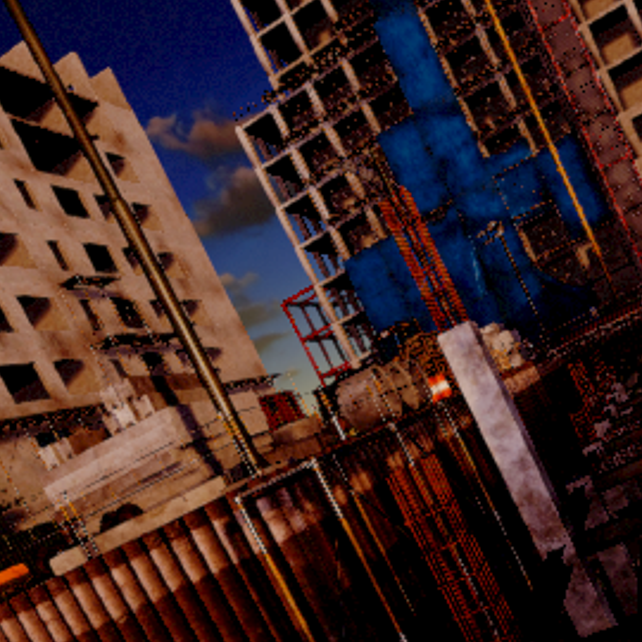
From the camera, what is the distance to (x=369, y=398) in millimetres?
20715

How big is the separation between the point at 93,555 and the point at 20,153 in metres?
45.4

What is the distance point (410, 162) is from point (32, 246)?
33.5m

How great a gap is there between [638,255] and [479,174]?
15.8 meters

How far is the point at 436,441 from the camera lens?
22531 millimetres

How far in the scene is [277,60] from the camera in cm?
8844

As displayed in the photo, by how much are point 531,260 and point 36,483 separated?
4448 cm

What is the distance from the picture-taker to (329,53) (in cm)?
7579

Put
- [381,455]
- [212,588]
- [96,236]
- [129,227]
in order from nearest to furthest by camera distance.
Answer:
1. [212,588]
2. [129,227]
3. [381,455]
4. [96,236]

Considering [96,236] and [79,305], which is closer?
[79,305]

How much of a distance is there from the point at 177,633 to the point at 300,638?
8.47 feet

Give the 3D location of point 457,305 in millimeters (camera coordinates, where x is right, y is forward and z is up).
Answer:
(2323, 13027, 241)

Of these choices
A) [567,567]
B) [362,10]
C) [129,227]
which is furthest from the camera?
[362,10]

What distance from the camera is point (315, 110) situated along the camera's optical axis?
7640 cm

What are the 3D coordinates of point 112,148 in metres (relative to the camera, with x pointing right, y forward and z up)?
(-14.80, 67.46, 12.07)

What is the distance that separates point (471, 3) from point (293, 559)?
72155mm

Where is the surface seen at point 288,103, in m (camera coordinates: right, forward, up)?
(-2.02, 80.44, 19.44)

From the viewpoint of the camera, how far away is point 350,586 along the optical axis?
14.3 m

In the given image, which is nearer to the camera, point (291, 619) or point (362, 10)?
point (291, 619)

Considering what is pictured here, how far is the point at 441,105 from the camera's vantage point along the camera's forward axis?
71685 mm

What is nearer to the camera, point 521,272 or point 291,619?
point 291,619

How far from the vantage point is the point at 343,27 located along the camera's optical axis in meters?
79.4

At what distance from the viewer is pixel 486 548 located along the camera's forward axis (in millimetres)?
18941
